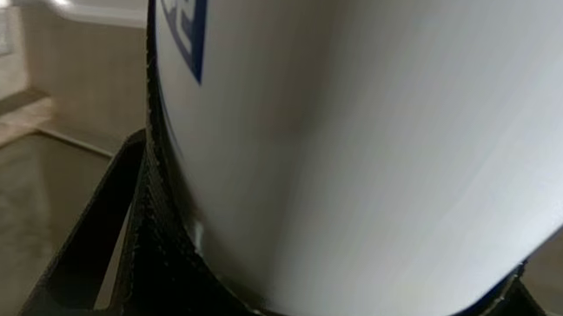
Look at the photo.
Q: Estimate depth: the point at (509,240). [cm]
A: 7 centimeters.
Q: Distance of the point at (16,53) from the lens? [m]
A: 0.82 meters.
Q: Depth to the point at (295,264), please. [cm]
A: 7 centimeters.
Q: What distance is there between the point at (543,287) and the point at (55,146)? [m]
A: 0.66 meters.
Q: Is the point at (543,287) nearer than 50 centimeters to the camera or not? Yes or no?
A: No.
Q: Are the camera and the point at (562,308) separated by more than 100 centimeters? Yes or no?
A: No.
